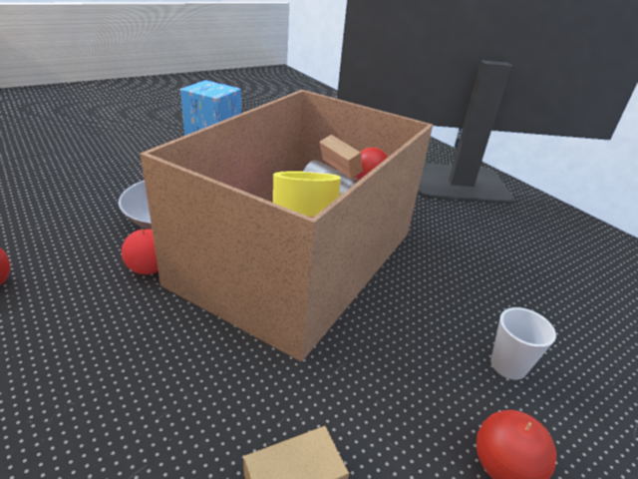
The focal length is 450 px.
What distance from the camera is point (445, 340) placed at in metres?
0.650

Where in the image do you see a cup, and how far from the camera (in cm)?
(515, 351), 56.9 cm

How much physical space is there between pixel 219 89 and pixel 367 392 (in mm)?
579

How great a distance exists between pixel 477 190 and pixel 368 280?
44.0 centimetres

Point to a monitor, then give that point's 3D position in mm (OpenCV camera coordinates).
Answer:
[490,74], at (343, -330, 900)

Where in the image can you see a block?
[341, 156]

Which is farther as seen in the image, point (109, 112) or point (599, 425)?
point (109, 112)

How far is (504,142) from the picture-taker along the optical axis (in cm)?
270.8

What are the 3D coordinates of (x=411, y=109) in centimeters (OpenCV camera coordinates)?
(19.8, -27.9, 96.7)

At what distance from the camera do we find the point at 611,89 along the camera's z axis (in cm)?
94.2

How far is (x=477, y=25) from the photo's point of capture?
873 millimetres

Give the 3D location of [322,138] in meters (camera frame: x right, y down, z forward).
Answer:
(0.007, -0.195, 0.867)

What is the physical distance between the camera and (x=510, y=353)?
57.6 cm

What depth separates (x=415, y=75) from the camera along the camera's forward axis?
927 mm

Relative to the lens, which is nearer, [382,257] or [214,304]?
[214,304]

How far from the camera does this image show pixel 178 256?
0.634 m

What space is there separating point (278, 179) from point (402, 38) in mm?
475

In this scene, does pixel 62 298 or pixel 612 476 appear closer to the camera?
pixel 612 476

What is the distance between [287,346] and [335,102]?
0.454 m

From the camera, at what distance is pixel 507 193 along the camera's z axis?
3.384 feet
